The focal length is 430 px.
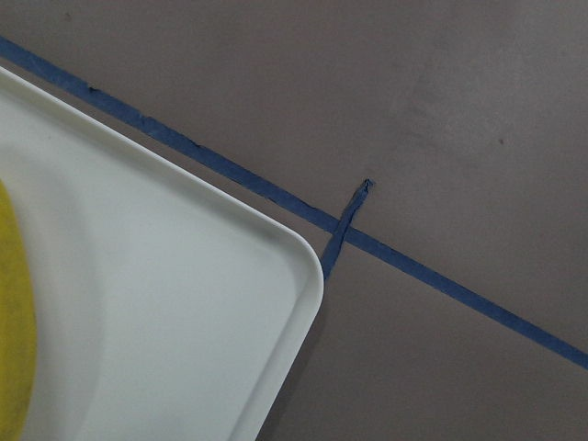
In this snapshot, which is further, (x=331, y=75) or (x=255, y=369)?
(x=331, y=75)

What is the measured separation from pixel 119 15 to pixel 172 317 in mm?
174

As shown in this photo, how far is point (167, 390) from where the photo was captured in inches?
9.04

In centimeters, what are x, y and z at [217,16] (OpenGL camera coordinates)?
(-4.6, 12.4, -25.7)

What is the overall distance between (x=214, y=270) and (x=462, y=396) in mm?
178

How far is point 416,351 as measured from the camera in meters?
0.269

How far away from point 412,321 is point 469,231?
0.073m

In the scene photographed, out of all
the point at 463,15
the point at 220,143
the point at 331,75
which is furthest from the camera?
the point at 463,15

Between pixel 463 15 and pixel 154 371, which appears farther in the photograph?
pixel 463 15

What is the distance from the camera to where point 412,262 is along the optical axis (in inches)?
10.76

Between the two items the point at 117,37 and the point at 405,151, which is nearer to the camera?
the point at 117,37

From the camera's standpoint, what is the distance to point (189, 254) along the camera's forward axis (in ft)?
0.783

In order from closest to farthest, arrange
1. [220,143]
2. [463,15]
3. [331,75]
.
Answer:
[220,143], [331,75], [463,15]

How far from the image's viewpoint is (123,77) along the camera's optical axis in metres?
0.241

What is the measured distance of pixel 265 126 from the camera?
0.847ft

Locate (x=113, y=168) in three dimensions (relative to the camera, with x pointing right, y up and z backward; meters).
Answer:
(-0.099, 0.030, -0.234)

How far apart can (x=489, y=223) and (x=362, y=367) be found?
130 millimetres

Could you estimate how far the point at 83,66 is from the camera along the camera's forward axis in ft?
0.775

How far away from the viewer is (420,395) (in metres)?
0.267

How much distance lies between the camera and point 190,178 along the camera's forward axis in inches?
9.30

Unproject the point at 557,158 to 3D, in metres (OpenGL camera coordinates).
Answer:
(0.190, 0.047, -0.308)

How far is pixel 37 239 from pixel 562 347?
33.7 cm
